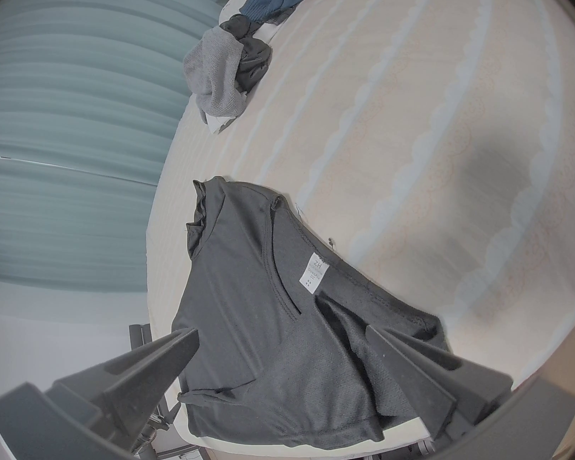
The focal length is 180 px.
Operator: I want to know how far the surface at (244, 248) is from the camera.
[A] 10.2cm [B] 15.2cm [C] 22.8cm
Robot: C
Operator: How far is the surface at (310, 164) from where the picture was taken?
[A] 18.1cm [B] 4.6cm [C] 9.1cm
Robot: A
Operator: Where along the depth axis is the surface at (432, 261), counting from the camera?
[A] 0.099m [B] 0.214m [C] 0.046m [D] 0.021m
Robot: A
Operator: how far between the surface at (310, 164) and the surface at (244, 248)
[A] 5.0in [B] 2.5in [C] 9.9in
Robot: A
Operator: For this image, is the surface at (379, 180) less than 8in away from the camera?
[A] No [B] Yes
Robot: B
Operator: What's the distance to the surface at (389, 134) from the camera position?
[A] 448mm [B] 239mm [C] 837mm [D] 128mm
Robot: D
